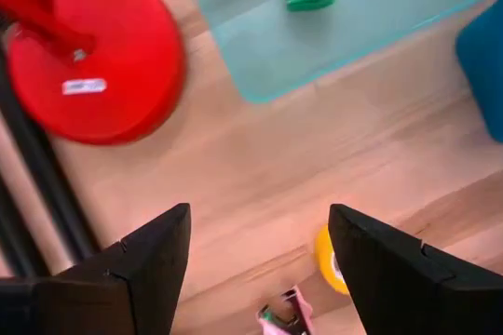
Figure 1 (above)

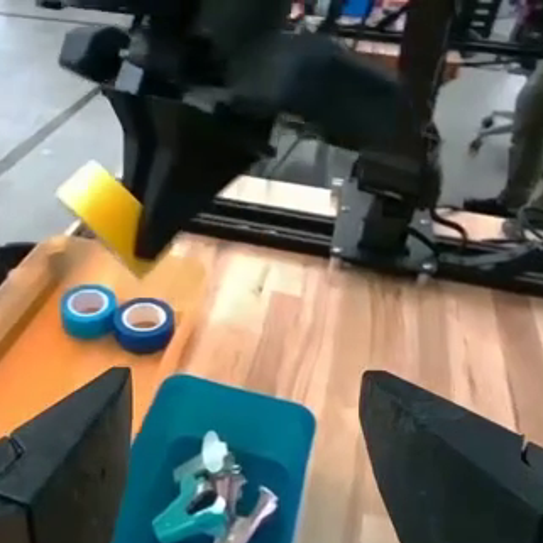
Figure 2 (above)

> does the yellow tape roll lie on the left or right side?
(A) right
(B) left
B
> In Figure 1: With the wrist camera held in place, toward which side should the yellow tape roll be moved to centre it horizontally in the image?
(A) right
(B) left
B
